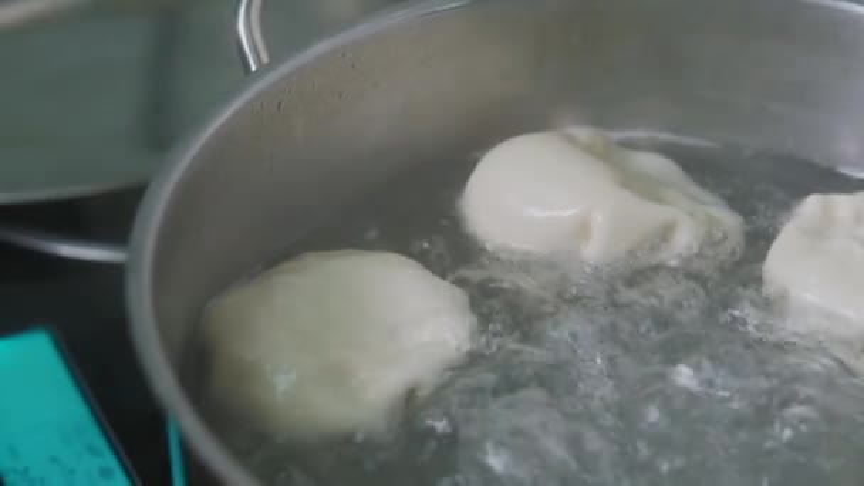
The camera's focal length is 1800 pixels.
max dimension of the white dumpling in water @ (594, 203): 7.5 cm
measured depth of the white dumpling in water @ (594, 203): 48.1 cm
